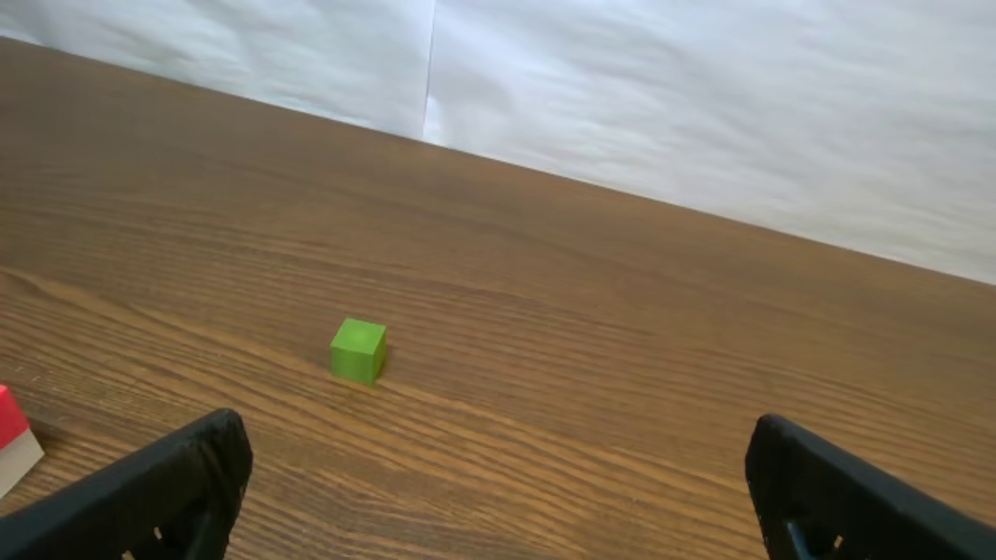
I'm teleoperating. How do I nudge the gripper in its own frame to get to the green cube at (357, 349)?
left: 8.7 cm / down: 10.4 cm / forward: 17.6 cm
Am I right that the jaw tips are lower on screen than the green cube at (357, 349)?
yes
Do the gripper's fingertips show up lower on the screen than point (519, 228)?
yes
